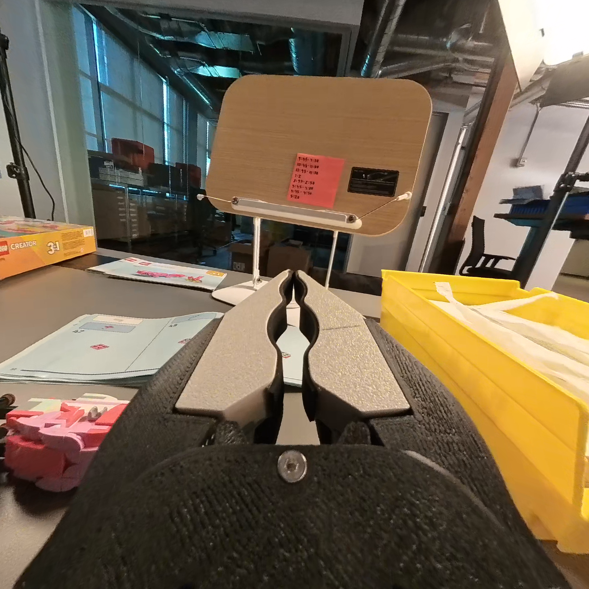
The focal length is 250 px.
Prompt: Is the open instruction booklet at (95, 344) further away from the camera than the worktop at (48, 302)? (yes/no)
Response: No

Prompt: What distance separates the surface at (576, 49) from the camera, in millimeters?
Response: About 481 millimeters.

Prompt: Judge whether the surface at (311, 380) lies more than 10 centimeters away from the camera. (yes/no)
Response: No

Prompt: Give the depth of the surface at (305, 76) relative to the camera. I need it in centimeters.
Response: Maybe 40.0 centimeters.

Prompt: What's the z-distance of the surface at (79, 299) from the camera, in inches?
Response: It's 14.0 inches away.

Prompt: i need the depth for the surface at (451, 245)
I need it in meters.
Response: 2.568 meters from the camera.

